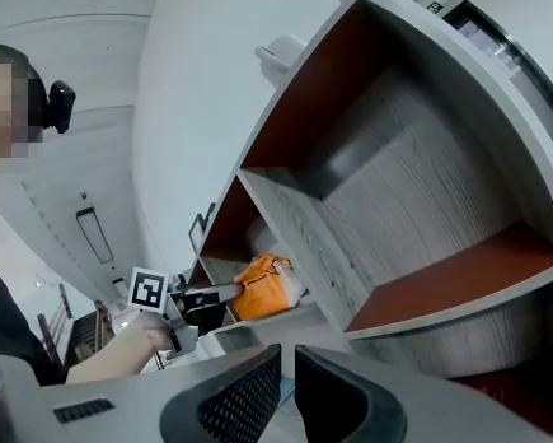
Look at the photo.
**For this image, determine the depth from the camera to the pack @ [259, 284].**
31.3 centimetres

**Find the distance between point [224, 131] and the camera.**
51.0 centimetres

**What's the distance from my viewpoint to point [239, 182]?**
31.5 centimetres

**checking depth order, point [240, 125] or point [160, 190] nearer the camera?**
point [240, 125]

